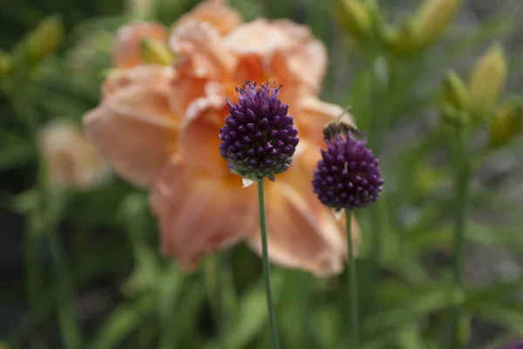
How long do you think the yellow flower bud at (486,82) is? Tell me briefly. 3.2cm end to end.
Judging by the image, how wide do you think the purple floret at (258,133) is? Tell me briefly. Looks like 2.3cm.
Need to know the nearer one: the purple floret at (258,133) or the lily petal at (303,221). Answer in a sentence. The purple floret is closer.
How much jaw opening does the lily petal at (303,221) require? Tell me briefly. 4.4cm wide.
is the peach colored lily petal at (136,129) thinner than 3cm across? No.
